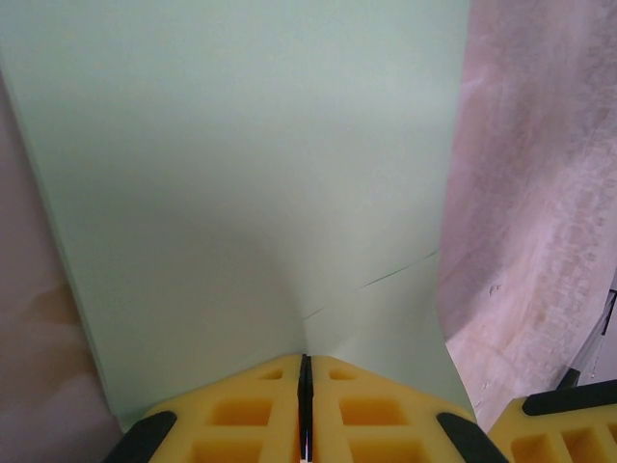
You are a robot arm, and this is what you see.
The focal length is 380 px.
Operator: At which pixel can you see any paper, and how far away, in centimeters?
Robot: [241, 174], 7 centimeters
